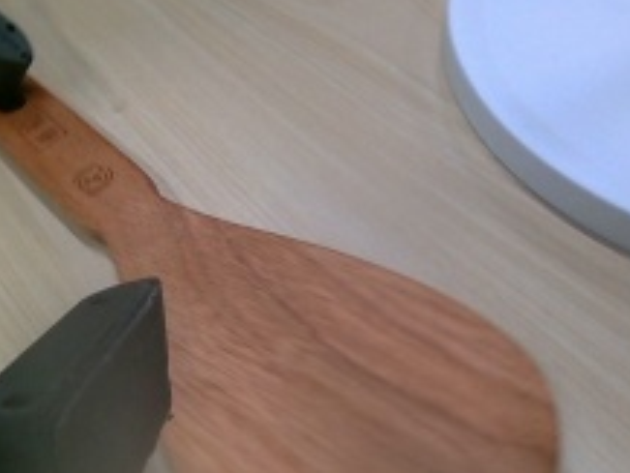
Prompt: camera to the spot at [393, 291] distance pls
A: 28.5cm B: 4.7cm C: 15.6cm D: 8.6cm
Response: C

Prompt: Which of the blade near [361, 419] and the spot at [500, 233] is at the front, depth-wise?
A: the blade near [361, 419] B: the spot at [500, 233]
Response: A

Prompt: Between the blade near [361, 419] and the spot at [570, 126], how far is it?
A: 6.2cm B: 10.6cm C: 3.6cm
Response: B

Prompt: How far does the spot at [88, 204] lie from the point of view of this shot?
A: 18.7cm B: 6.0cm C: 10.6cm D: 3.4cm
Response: A

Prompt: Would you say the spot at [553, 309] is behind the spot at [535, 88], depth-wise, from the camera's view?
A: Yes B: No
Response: B

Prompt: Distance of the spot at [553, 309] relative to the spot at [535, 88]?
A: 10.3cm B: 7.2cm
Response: B

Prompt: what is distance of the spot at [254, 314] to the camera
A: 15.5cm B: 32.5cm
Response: A

